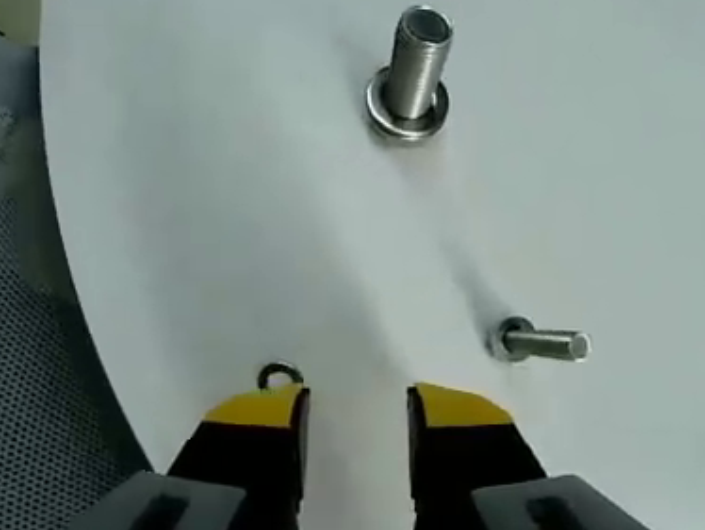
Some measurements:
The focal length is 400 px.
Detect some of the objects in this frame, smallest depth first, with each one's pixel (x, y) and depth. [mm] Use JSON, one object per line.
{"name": "silver metal bolt", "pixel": [515, 338], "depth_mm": 140}
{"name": "silver metal bolt", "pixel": [406, 100], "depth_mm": 153}
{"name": "small metal nut", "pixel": [496, 338], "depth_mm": 154}
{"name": "small metal nut", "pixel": [279, 366], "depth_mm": 157}
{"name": "small metal nut", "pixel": [408, 131], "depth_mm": 165}

